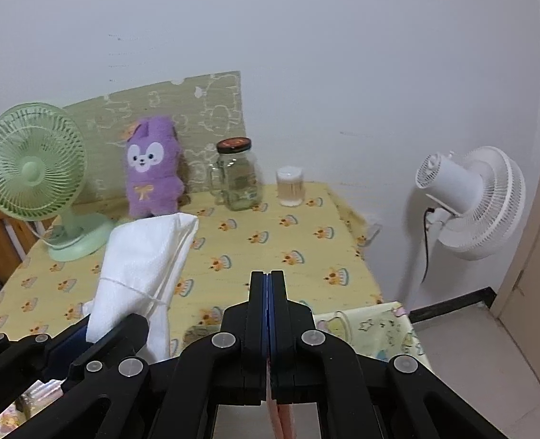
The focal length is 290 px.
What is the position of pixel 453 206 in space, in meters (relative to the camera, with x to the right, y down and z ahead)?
(0.426, -0.025, 0.586)

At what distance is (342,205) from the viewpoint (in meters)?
0.74

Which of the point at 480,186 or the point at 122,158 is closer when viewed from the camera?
the point at 480,186

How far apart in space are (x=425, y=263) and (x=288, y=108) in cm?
52.7

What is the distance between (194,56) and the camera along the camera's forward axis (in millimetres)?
549

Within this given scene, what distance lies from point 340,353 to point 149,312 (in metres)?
0.10

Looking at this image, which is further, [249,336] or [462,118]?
[462,118]

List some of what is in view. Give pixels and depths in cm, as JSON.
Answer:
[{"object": "patterned fabric bin", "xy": [381, 329], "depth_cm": 25.3}]

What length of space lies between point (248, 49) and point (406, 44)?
0.38 meters

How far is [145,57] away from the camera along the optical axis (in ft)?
1.75

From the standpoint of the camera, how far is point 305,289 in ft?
1.33

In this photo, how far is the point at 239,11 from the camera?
0.51 metres

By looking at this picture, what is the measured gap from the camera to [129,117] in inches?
23.62

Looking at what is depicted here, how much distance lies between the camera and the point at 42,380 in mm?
85

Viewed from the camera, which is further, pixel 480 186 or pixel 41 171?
pixel 480 186

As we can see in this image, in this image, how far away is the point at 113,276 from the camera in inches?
5.16

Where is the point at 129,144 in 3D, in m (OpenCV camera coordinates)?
(-0.308, -0.162, 0.582)

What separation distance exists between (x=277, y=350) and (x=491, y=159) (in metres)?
0.73
